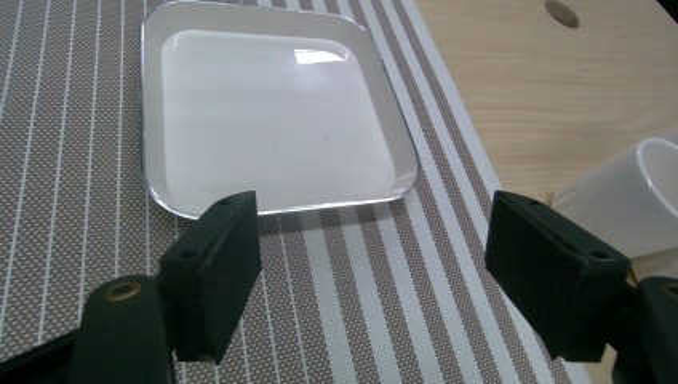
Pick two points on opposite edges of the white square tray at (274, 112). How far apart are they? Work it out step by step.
Actual span ~ 15.3 cm
Edge pixels: (144, 110), (395, 100)
Span in the image = sqrt((395 - 144)**2 + (110 - 100)**2) = 251 px
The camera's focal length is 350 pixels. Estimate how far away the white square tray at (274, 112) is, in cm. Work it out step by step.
Distance = focal length * actual span / span in the image = 350 * 15.3 / 251 = 21.3 cm
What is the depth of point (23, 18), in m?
0.199
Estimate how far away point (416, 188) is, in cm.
22.6
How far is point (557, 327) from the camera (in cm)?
7.4
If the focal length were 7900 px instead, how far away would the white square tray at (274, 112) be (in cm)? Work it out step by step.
Distance = focal length * actual span / span in the image = 7900 * 15.3 / 251 = 481.6 cm
